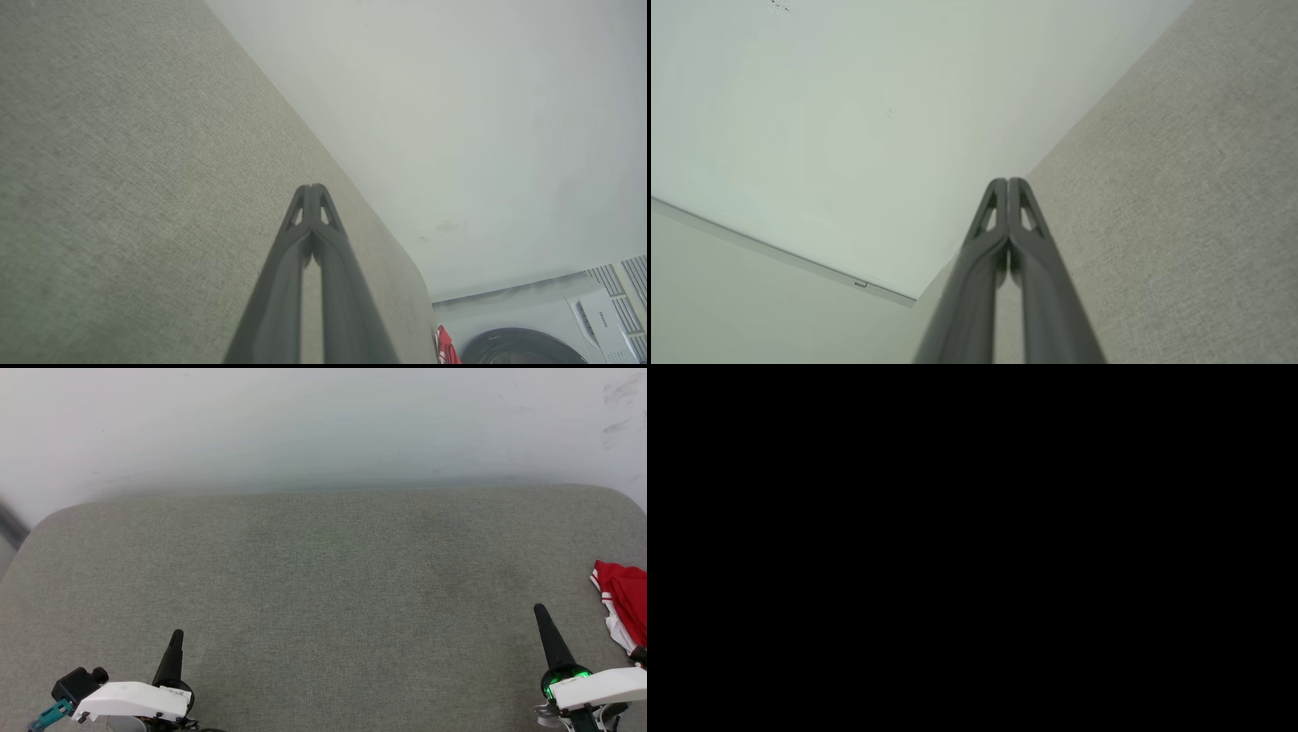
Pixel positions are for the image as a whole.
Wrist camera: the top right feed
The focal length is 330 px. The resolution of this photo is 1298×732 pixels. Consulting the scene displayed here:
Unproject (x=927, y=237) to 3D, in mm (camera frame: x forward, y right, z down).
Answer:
(938, -127, 152)

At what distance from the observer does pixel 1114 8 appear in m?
0.511

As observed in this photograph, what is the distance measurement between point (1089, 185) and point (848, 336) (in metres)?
1.030

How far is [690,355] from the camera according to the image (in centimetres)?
86.4

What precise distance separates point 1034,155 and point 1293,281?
57.8 centimetres

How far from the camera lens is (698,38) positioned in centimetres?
67.6

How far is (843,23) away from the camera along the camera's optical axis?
0.608 metres

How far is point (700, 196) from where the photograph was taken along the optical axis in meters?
0.950

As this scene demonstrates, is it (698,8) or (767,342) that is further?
(767,342)

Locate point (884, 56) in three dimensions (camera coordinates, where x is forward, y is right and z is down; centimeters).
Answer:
(63.3, -17.1, -23.7)

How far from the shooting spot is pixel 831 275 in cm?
113.7

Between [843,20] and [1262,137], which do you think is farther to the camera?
[843,20]

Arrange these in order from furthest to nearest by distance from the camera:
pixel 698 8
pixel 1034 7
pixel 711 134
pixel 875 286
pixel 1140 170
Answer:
1. pixel 875 286
2. pixel 711 134
3. pixel 698 8
4. pixel 1034 7
5. pixel 1140 170

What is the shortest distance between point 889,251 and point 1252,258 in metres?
0.942

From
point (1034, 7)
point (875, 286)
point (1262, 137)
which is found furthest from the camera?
point (875, 286)

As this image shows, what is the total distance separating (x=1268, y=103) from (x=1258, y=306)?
0.422ft

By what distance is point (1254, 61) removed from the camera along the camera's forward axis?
215mm

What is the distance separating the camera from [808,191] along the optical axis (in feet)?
2.937

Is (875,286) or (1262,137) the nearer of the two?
(1262,137)

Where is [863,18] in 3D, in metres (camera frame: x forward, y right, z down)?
(0.595, -0.198, -0.294)

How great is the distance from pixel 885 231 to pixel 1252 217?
0.882 m

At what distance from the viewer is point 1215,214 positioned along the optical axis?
193mm

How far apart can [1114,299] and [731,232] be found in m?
1.219
